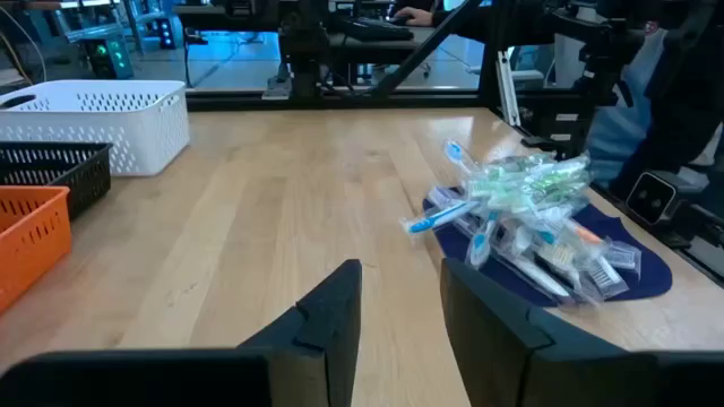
What is the current distance between the fingertips and the small orange plastic bin at (36, 252), in centimetres? Tell me briefly.
Around 32.3 cm, I'd say.
